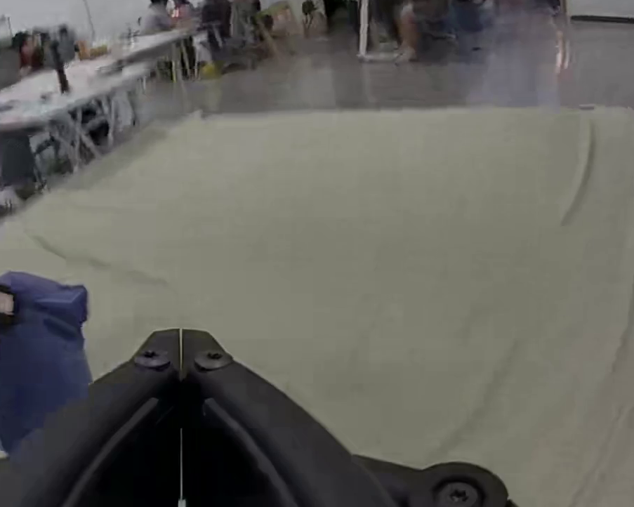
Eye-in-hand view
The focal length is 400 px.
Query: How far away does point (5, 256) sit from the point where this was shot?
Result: roughly 80.4 cm
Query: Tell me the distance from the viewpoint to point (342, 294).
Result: roughly 67.7 cm
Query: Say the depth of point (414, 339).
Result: roughly 58.6 cm
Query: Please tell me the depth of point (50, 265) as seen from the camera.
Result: roughly 78.0 cm
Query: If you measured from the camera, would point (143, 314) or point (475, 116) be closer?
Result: point (143, 314)
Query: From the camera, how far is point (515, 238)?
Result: roughly 73.2 cm
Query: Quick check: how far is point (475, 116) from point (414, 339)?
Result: roughly 95.5 cm
